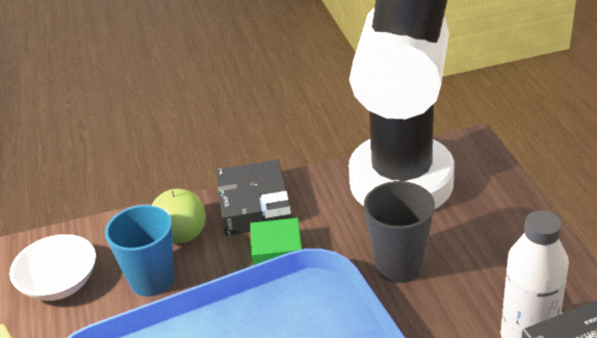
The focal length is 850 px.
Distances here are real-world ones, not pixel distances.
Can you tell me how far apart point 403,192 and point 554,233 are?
0.20m

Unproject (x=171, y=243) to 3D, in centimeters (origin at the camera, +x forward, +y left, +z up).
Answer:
(87.4, 12.9, -7.6)

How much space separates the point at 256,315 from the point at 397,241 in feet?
0.53

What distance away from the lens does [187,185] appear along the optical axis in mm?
2104

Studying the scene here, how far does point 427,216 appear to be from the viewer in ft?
2.72

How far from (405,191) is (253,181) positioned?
0.637 feet

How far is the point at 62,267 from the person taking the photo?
3.065 feet

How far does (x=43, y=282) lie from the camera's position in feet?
3.02

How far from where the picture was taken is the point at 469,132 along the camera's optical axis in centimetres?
107.1

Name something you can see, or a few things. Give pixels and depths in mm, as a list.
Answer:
- cup (149, 260): 856 mm
- bowl (53, 267): 935 mm
- box (252, 196): 963 mm
- block (275, 239): 905 mm

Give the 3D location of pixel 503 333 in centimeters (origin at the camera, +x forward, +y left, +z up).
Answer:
(80.7, -19.5, -15.6)

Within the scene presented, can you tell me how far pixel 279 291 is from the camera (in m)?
0.88

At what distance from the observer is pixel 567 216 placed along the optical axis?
1912 millimetres

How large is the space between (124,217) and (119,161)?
134.5 cm

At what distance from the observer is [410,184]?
869mm
